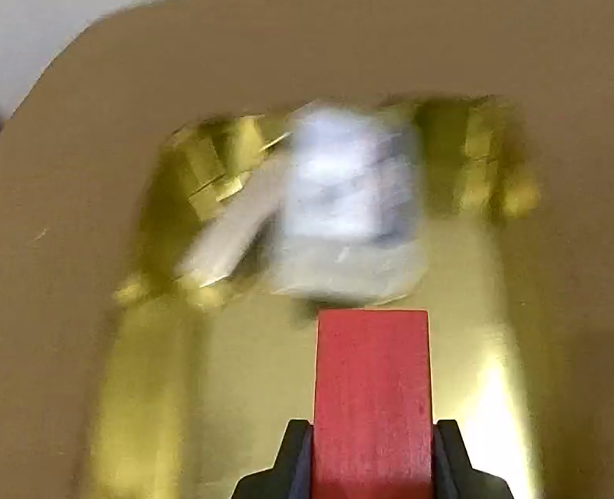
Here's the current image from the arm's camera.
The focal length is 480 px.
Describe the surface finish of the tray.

shiny, metallic gold

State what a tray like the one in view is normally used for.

It is normally used for holding or carrying items.

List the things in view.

A red block held between black gripper fingers, a shiny gold tray, a blurry white and grey object, a blurry pale elongated object and a brown surface.

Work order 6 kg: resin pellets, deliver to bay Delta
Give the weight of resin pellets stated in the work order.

6 kg

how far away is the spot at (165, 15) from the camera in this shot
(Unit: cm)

about 44.5 cm

